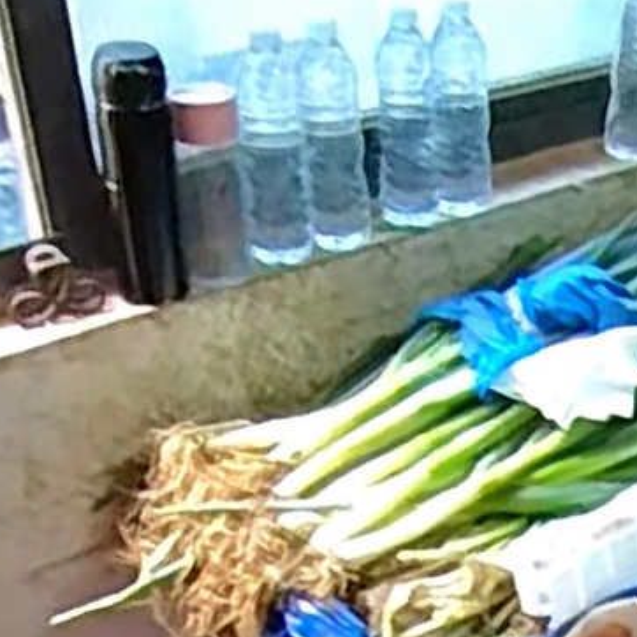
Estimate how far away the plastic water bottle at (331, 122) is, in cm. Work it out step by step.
Edge pixels: (320, 22), (345, 250)
Actual span ≈ 22.5 cm
Span in the image = √((345 - 320)² + (250 - 22)²) = 229 px
Focal length ≈ 1230 px
Depth = focal length · actual span / span in the image = 1230 · 22.5 / 229 = 120.9 cm
